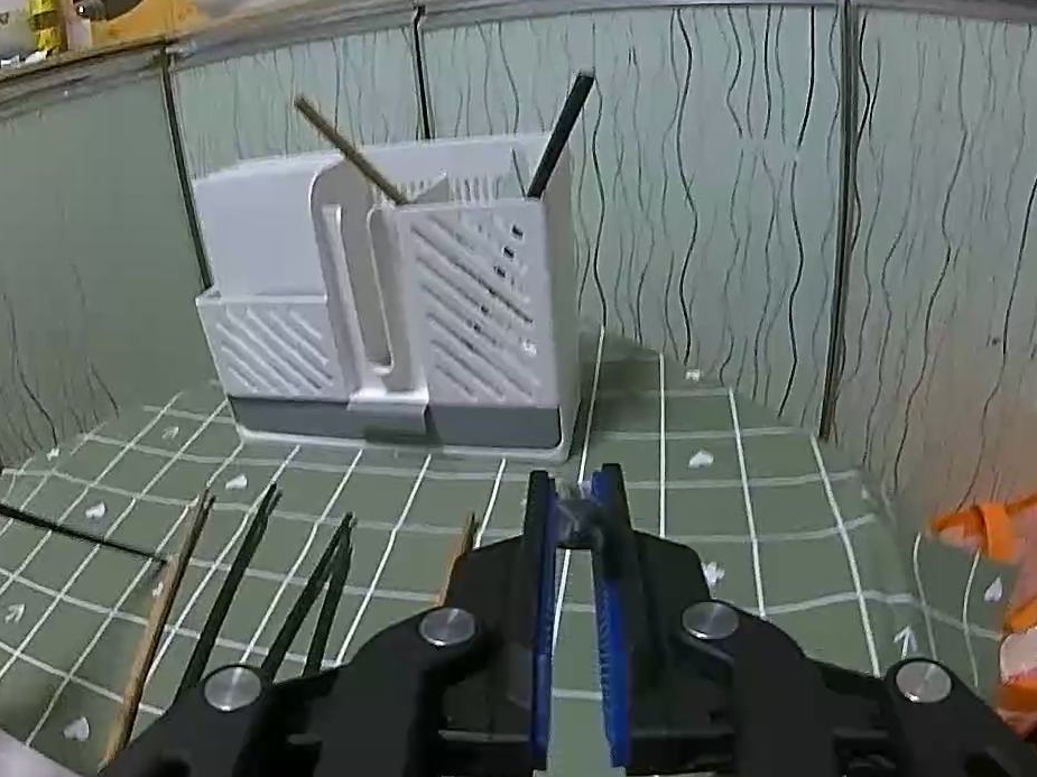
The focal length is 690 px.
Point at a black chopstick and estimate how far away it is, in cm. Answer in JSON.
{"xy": [2, 509], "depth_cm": 36.3}
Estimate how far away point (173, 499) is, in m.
0.393
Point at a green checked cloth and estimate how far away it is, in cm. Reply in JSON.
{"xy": [794, 539], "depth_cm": 33.9}
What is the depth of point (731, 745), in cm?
6.7
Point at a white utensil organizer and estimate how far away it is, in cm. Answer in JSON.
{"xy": [358, 316], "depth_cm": 39.7}
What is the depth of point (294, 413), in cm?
43.4
